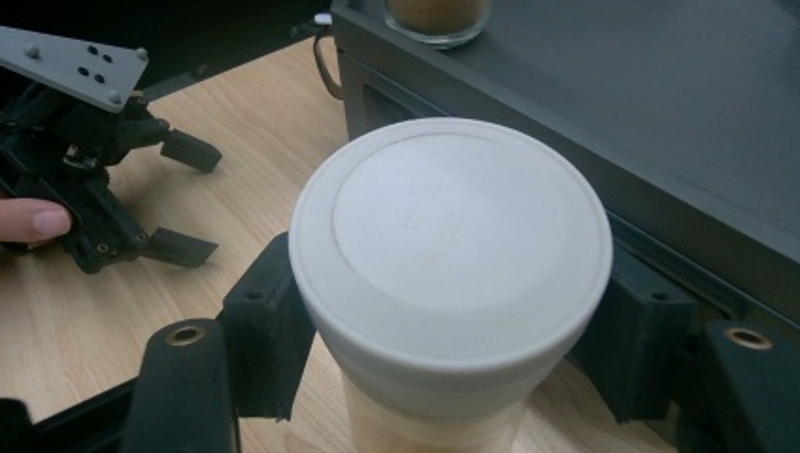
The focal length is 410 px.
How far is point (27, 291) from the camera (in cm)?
26.5
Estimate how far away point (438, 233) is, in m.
0.073
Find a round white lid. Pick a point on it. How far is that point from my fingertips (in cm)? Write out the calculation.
Where the fingertips would meet: pixel (431, 250), depth ~ 11.2 cm
Round white lid: pixel (451, 236), depth ~ 7.2 cm
Forward = object depth - fingertip depth = 7.2 - 11.2 = -4.0 cm
Right of the fingertips ~ 0.0 cm
Down from the fingertips ~ -0.5 cm
Total distance = sqrt(forward**2 + right**2 + down**2) = sqrt((-4.0)**2 + 0.0**2 + (-0.5)**2) = 4.0 cm
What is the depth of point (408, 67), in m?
0.174
